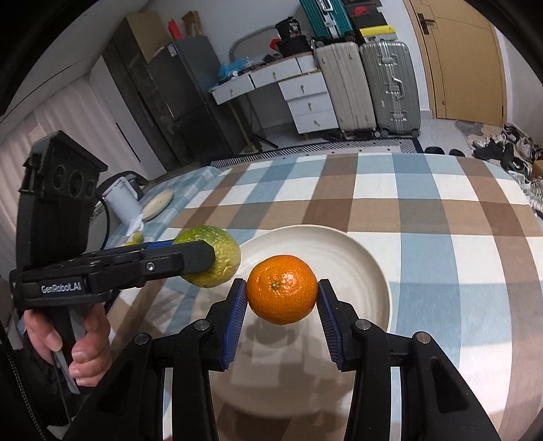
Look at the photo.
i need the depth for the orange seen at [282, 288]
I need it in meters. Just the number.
0.109
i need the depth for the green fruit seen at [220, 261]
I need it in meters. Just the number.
0.141
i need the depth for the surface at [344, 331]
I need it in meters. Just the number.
0.074
